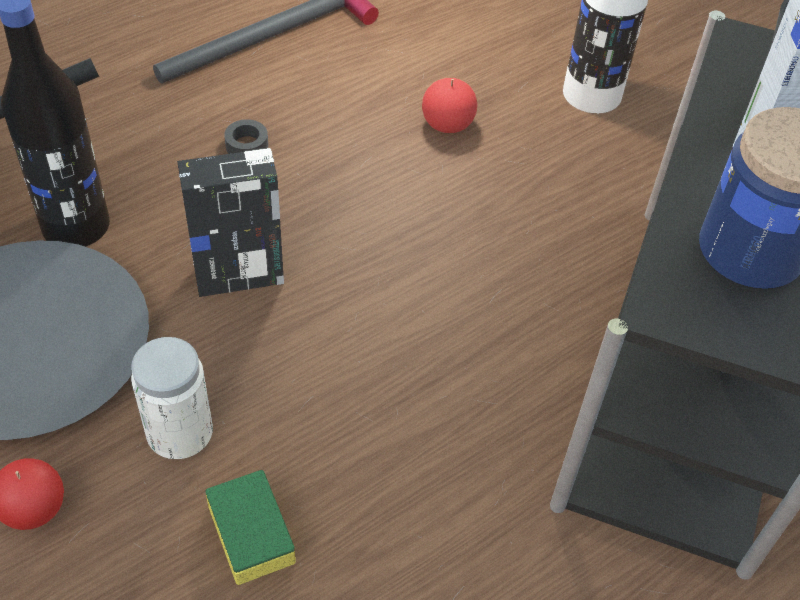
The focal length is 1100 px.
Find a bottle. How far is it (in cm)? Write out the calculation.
Position in the image: (50, 135)
Edges: (10, 133), (83, 111)
Size in pixels = sqrt((83 - 10)^2 + (133 - 111)^2) = 76 px
Physical size ≈ 7.4 cm
Distance = focal length * physical size / size in pixels = 1100 * 7.4 / 76 = 107.1 cm
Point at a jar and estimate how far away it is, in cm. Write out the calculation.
Position in the image: (172, 397)
Edges: (137, 403), (206, 392)
Size in pixels = sqrt((206 - 137)^2 + (403 - 392)^2) = 70 px
Physical size ≈ 6.2 cm
Distance = focal length * physical size / size in pixels = 1100 * 6.2 / 70 = 97.4 cm
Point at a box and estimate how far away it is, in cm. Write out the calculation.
Position in the image: (233, 221)
Edges: (188, 228), (279, 214)
Size in pixels = sqrt((279 - 188)^2 + (228 - 214)^2) = 92 px
Physical size ≈ 9.2 cm
Distance = focal length * physical size / size in pixels = 1100 * 9.2 / 92 = 110.0 cm
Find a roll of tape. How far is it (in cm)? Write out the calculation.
Position in the image: (244, 131)
Edges: (225, 138), (267, 132)
Size in pixels = sqrt((267 - 225)^2 + (138 - 132)^2) = 42 px
Physical size ≈ 5.0 cm
Distance = focal length * physical size / size in pixels = 1100 * 5.0 / 42 = 131.0 cm
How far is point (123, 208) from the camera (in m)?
1.255
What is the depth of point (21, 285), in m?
1.173
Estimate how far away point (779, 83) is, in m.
0.850
